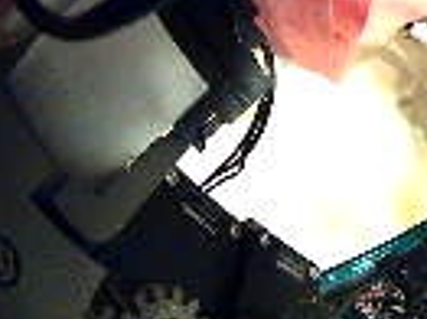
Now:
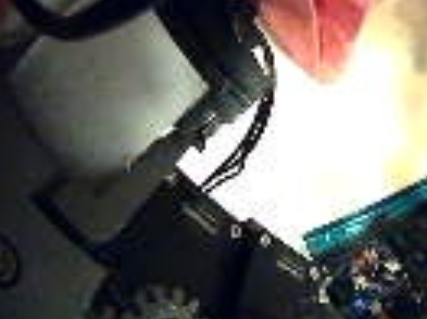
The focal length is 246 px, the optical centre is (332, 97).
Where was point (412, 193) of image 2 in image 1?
[421, 230]
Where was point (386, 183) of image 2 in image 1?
[395, 219]
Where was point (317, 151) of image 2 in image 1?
[321, 195]
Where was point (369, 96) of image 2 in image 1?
[376, 134]
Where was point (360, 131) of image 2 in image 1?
[366, 172]
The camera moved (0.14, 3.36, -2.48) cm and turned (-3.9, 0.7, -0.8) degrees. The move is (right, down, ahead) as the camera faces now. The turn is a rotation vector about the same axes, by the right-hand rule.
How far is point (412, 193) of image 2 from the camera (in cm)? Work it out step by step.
Match in image 1: (421, 230)
Lens distortion: too large to triangulate
Depth ≈ 50.7 cm
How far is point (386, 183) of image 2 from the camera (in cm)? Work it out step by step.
Match in image 1: (395, 219)
Lens distortion: too large to triangulate
Depth ≈ 42.0 cm
